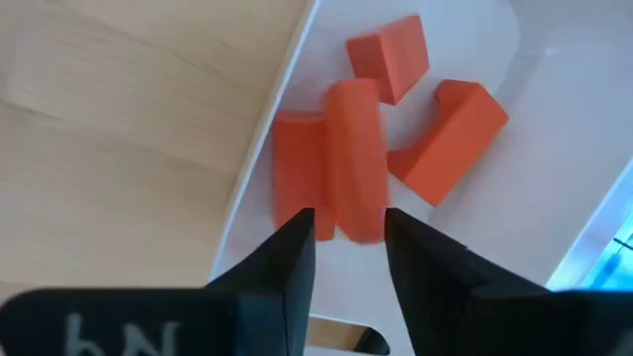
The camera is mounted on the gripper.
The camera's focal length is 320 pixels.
The forward distance from the fingertips along the gripper's axis to the blurred red block at (355, 159) is 3 cm.
